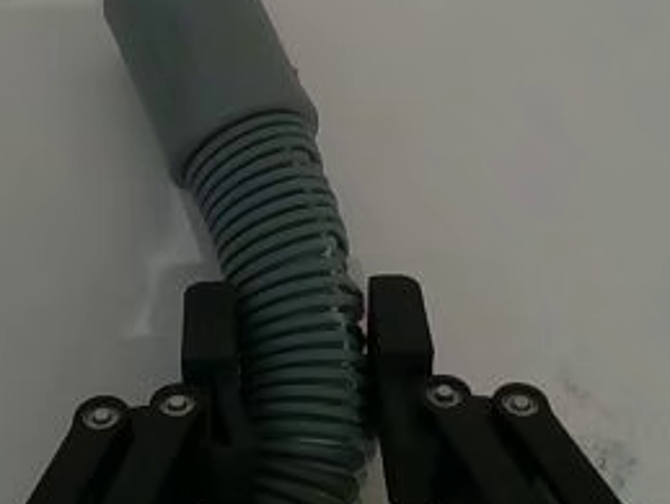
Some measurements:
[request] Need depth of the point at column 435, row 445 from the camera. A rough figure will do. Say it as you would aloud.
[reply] One hundred fifty-five millimetres.
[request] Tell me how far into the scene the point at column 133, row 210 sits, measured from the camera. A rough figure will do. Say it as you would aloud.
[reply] One hundred ninety-two millimetres.
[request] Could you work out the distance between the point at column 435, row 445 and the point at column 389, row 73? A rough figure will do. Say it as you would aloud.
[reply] Eighty-four millimetres.
